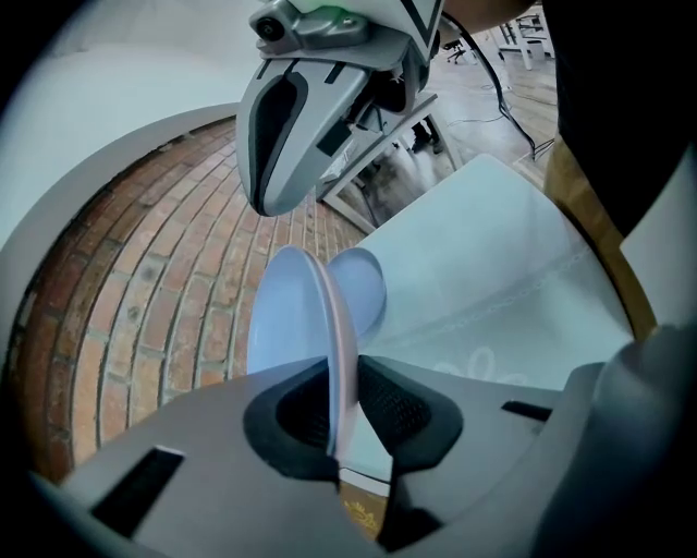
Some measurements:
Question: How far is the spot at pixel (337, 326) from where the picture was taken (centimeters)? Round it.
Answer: about 9 cm

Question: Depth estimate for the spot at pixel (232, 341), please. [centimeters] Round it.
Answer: about 31 cm

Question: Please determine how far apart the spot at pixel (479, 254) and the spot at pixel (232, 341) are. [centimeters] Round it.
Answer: about 53 cm

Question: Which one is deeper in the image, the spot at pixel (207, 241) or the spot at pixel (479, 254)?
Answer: the spot at pixel (207, 241)

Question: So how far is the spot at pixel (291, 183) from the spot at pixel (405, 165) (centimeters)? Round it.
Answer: about 210 cm

